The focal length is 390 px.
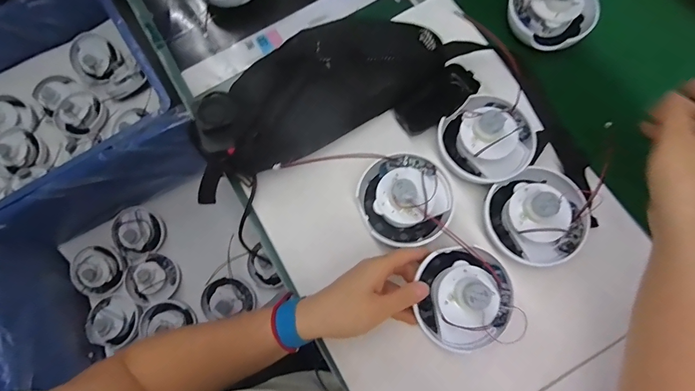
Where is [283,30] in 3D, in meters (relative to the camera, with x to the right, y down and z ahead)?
(-0.091, -0.235, 0.549)

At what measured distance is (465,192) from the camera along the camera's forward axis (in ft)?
1.54

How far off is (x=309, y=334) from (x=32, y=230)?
0.65 meters

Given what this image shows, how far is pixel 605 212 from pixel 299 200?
1.192 feet

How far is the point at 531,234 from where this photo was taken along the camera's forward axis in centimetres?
39.8

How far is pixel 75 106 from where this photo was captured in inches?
33.28

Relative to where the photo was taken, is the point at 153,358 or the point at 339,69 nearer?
the point at 153,358

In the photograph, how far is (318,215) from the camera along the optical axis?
0.47 meters

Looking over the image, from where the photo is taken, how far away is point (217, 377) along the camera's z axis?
0.38 metres

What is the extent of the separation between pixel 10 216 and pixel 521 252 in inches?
32.72

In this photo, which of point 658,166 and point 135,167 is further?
point 135,167

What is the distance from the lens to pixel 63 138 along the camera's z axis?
0.86 metres

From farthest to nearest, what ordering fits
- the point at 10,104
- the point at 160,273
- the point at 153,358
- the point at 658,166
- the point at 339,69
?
the point at 10,104 > the point at 160,273 > the point at 339,69 > the point at 153,358 > the point at 658,166

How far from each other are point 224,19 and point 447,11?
13.02 inches

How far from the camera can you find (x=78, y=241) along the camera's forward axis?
0.84 m

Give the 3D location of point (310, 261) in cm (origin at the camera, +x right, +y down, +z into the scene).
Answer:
(-4.5, 7.9, 46.5)

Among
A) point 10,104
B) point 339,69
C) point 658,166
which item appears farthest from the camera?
point 10,104

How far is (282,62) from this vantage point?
483 mm

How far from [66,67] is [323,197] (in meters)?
0.85

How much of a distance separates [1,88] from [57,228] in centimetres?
44.9

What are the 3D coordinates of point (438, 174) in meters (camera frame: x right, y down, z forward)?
(0.106, -0.024, 0.448)

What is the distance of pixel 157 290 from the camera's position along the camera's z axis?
818 millimetres

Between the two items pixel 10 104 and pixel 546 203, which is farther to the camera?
pixel 10 104
